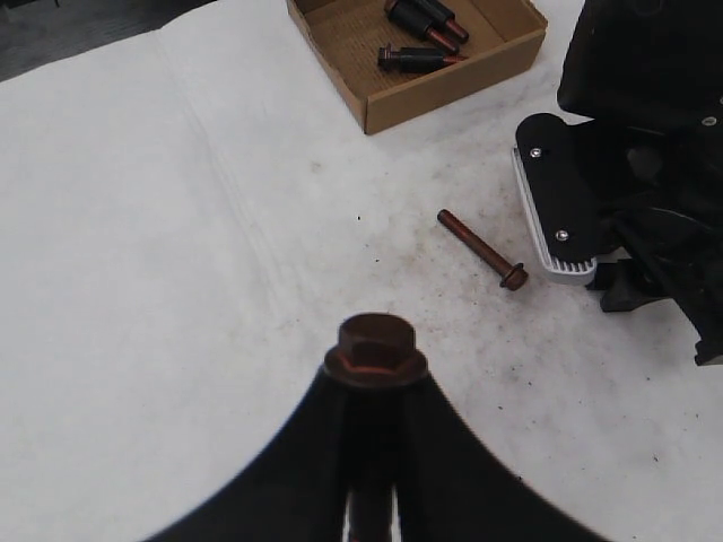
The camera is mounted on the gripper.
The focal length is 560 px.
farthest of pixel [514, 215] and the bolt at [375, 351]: pixel [514, 215]
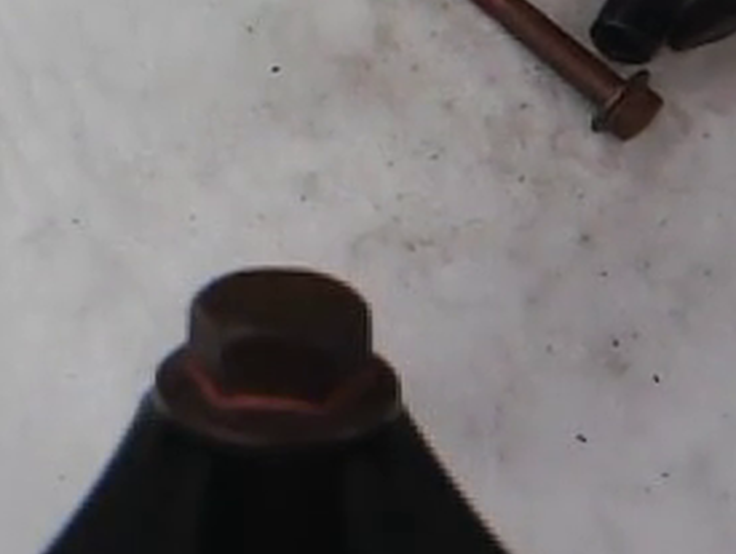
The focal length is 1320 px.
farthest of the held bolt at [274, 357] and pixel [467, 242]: pixel [467, 242]
